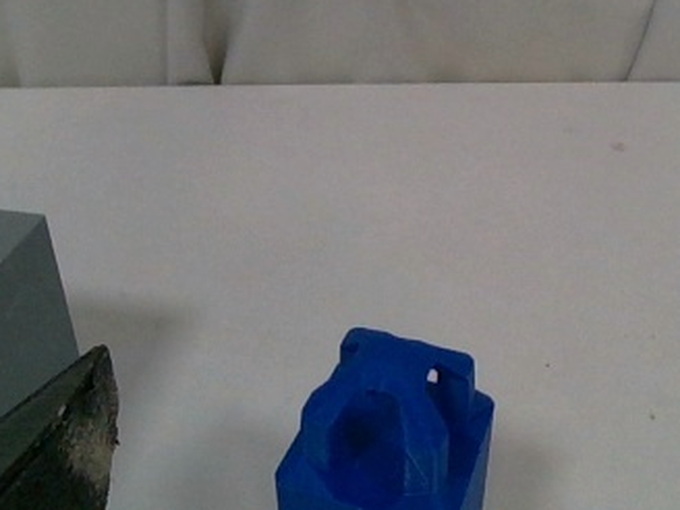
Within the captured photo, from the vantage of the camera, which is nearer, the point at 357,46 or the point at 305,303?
the point at 305,303

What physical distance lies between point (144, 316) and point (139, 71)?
256mm

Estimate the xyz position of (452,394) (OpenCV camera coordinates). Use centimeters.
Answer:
(2.8, 3.5, 21.0)

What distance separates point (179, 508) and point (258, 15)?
13.73 inches

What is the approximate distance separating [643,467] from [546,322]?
84mm

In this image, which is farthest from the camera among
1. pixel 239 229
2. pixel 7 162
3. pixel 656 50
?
pixel 656 50

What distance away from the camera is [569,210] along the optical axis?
0.435m

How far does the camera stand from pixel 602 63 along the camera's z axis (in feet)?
1.830

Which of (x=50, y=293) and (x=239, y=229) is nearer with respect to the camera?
(x=50, y=293)

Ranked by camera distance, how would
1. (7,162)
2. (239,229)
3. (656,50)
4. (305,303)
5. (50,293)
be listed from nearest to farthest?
(50,293) → (305,303) → (239,229) → (7,162) → (656,50)

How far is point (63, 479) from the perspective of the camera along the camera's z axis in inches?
3.43

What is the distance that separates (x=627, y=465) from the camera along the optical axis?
297 millimetres

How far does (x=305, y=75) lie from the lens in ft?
1.885

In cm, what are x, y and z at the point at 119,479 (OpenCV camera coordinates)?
(-7.7, 7.8, 29.9)

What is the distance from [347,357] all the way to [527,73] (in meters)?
0.406

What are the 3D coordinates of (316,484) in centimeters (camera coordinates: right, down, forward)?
(-0.6, 5.6, 20.9)

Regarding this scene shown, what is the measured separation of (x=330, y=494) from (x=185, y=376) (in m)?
0.147

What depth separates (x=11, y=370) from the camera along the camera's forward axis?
0.910 ft

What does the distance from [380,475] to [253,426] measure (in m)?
0.117

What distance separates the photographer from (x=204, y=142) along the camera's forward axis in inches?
19.90

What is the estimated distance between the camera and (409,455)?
0.643 feet

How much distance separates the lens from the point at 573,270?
15.48 inches

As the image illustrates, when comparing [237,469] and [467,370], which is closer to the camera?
[467,370]
